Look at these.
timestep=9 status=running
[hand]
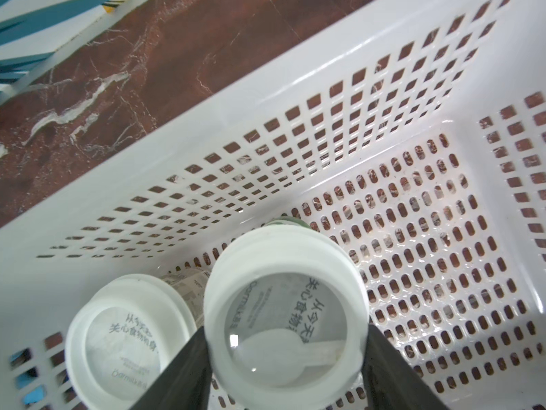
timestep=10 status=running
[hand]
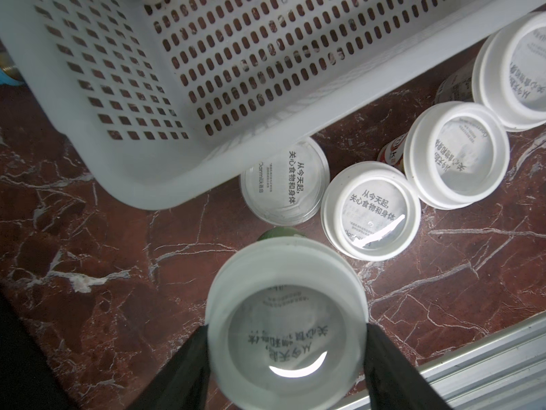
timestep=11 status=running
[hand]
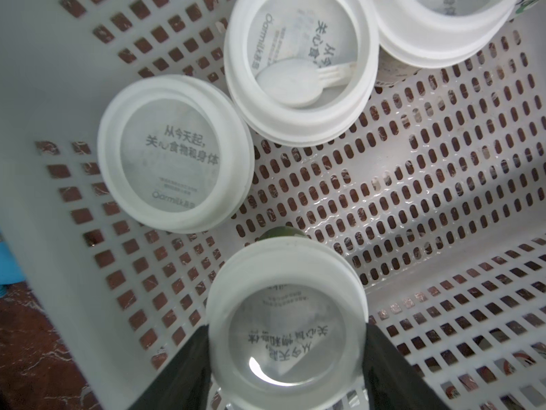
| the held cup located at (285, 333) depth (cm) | 9.0 |
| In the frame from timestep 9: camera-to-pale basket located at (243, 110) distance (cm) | 9.2 |
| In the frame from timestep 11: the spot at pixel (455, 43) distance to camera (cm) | 9.6 |
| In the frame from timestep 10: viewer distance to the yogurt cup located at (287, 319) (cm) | 8.9 |
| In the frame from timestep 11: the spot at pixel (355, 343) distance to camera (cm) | 8.4 |
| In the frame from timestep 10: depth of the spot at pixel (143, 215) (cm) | 25.0 |
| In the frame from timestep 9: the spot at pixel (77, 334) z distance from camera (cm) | 13.2 |
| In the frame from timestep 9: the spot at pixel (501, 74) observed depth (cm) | 12.1 |
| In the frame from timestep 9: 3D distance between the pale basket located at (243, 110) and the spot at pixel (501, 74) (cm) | 14.7 |
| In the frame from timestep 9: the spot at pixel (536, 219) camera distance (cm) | 13.8 |
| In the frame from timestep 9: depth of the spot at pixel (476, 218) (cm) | 16.1 |
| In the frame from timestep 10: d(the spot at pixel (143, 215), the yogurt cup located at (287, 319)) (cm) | 21.7 |
